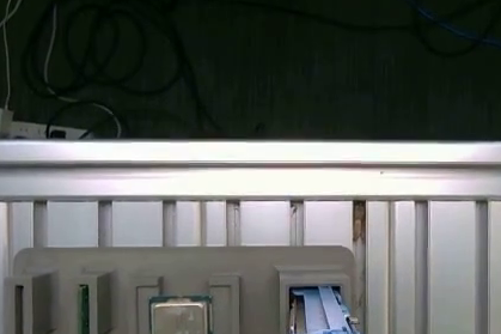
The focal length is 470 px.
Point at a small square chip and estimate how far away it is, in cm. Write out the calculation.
Location: (179, 320)
Edge pixels: (150, 328), (209, 328)
Apparent size = 209 - 150 = 59 px
True size ≈ 3.5 cm
Depth = focal length · true size / apparent size = 470 · 3.5 / 59 = 27.9 cm
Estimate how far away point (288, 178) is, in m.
0.299
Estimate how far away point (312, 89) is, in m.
1.129
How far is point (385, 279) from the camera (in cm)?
30.4
